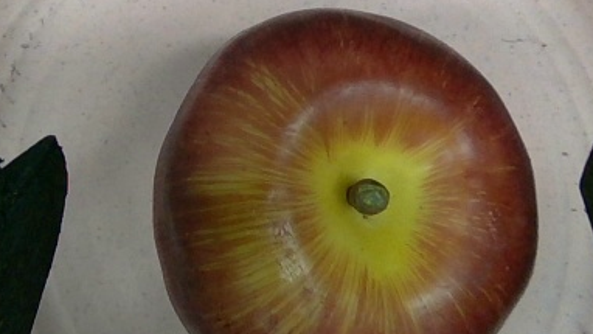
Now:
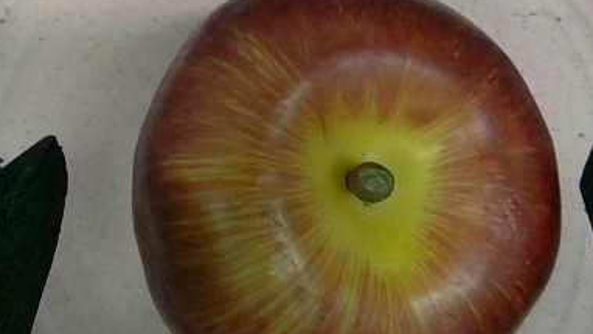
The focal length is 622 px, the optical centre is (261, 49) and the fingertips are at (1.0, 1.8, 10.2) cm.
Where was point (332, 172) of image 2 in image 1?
[334, 187]
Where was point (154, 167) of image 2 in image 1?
[177, 183]
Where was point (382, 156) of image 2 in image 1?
[379, 173]
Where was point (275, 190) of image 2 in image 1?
[285, 203]
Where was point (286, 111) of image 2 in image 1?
[294, 133]
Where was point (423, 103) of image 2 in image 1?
[414, 127]
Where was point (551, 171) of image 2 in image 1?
[529, 187]
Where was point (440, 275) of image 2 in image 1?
[429, 279]
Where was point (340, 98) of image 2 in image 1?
[342, 122]
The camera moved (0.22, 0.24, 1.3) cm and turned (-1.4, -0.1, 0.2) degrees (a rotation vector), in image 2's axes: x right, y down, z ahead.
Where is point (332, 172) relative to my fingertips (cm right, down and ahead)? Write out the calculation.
In image 1: (334, 187)
Lens distortion: small
Without the rotation = (334, 187) rotated by (1.4, 0.1, -0.2) degrees = (335, 171)
Disparity in x = 335 − 332 = 3 px, too small to triangulate
Estimated depth ≈ 9.1 cm
Right of the camera = (x − centre x) × depth / focal length = (332 − 261) × 9.1 / 622 = 1.0 cm
Down from the camera = (y − centre y) × depth / focal length = (172 − 49) × 9.1 / 622 = 1.8 cm
Offset = (right, down, depth) − fingertips = (1.0, 1.8, 9.1) − (1.0, 1.8, 10.2) = (0.0, 0.0, -1.1) cm
Between the fingers? yes
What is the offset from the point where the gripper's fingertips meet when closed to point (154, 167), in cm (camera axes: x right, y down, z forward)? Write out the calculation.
In image 1: (177, 183)
Lens distortion: small
Without the rotation = (177, 183) rotated by (1.4, 0.1, -0.2) degrees = (179, 167)
Disparity in x = 179 − 154 = 25 px
Pixels from centre = 179 − 261 = -82 px
Depth = (focal length × move right − pixels from centre × move ahead) / disparity = (622 × 0.22 − (-82) × 1.3) / 25 = (136.84 − (-106.6)) / 25 = 243.44 / 25 = 9.7 cm
Right of the camera = (x − centre x) × depth / focal length = (154 − 261) × 9.7 / 622 = -1.7 cm
Down from the camera = (y − centre y) × depth / focal length = (167 − 49) × 9.7 / 622 = 1.8 cm
Offset = (right, down, depth) − fingertips = (-1.7, 1.8, 9.7) − (1.0, 1.8, 10.2) = (-2.7, 0.0, -0.5) cm
Between the fingers? maybe
